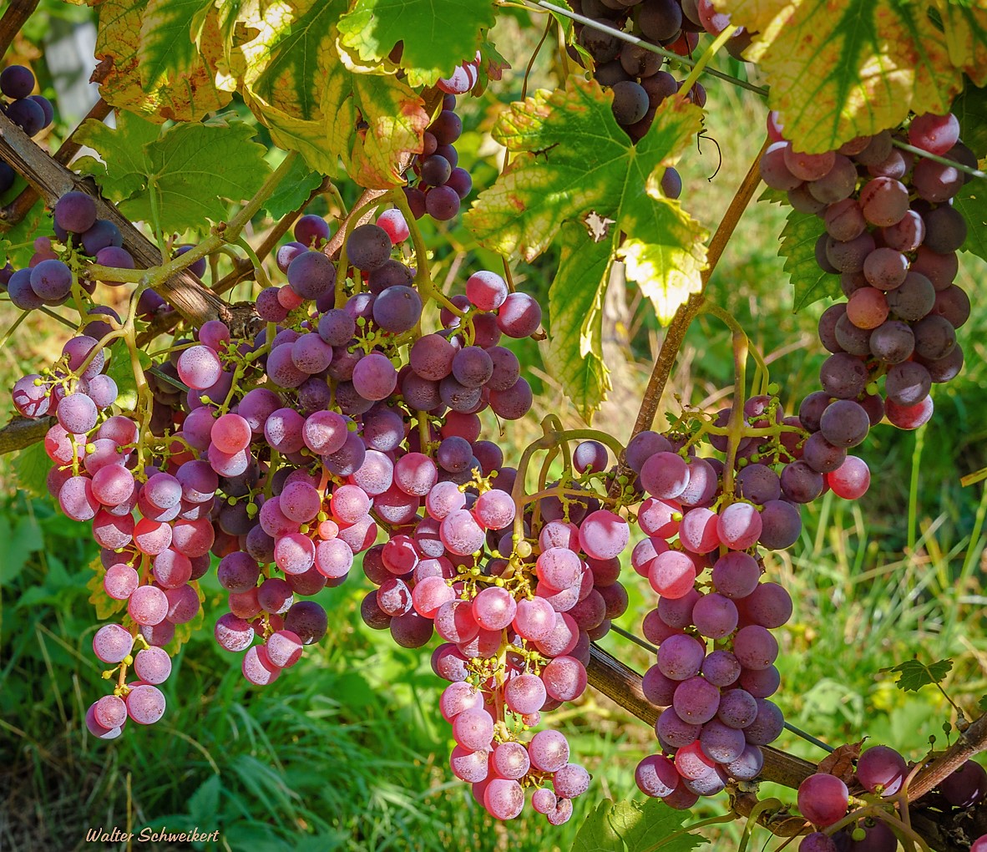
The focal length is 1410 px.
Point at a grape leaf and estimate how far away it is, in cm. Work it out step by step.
Pixel: (593, 197)
Edges: (537, 93), (661, 319)
Size in pixels = sqrt((661 - 537)^2 + (319 - 93)^2) = 258 px
Real size ≈ 9.8 cm
Depth = focal length * real size / size in pixels = 1410 * 9.8 / 258 = 53.6 cm
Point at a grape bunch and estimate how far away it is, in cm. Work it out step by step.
Pixel: (120, 527)
Edges: (73, 337), (162, 714)
Size in pixels = sqrt((162 - 73)^2 + (714 - 337)^2) = 387 px
Real size ≈ 16.3 cm
Depth = focal length * real size / size in pixels = 1410 * 16.3 / 387 = 59.4 cm
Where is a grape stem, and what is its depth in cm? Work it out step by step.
Pixel: (694, 298)
Edges: (632, 434), (768, 141)
Size in pixels = sqrt((768 - 632)^2 + (434 - 141)^2) = 323 px
Real size ≈ 13.2 cm
Depth = focal length * real size / size in pixels = 1410 * 13.2 / 323 = 57.6 cm
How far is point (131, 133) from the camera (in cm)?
68.8
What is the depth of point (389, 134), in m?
0.56
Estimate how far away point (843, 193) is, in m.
0.50
